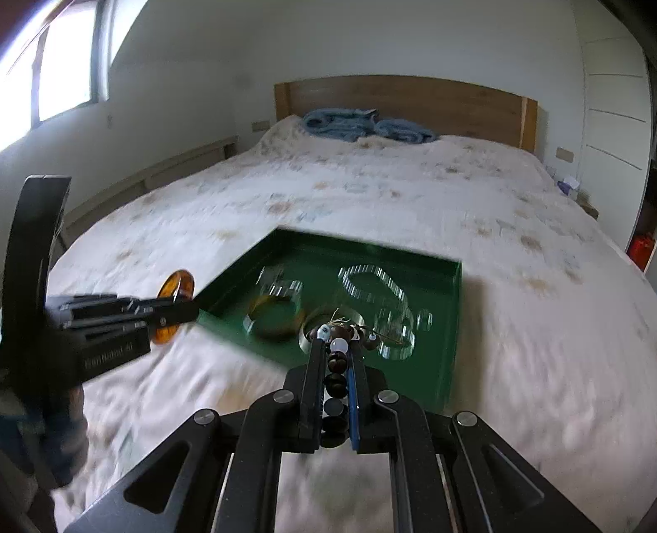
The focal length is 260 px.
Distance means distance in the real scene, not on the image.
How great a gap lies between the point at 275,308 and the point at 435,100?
1661 mm

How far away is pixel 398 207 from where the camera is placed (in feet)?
1.829

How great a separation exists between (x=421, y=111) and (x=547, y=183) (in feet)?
2.983

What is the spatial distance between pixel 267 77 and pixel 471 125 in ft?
4.989

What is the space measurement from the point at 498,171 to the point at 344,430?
4.079 ft

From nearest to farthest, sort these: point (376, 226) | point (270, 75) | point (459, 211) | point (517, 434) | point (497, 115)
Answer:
point (517, 434)
point (376, 226)
point (459, 211)
point (497, 115)
point (270, 75)

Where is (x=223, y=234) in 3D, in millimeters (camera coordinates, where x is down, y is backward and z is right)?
(-66, -493, -213)

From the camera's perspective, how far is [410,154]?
1118 millimetres

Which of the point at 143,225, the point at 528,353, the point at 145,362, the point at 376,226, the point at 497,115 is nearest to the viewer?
the point at 528,353

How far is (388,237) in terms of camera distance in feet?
1.445

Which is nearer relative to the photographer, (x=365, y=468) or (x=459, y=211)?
(x=365, y=468)

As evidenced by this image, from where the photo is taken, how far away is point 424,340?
25.8 cm

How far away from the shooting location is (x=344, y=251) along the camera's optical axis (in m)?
0.397

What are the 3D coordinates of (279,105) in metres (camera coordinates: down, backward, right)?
(-1.212, -1.639, -0.374)

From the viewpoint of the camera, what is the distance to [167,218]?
0.632 meters

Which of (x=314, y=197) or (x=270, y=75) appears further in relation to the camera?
(x=270, y=75)

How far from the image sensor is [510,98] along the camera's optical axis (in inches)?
42.75

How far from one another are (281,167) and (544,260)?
96.8cm

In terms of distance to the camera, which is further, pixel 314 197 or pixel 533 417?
pixel 314 197

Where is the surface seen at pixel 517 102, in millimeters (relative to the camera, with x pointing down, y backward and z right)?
(-1107, -1078, 1221)

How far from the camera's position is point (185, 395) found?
21.0cm

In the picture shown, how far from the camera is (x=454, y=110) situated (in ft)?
4.195

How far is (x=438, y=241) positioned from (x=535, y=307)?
20.6cm
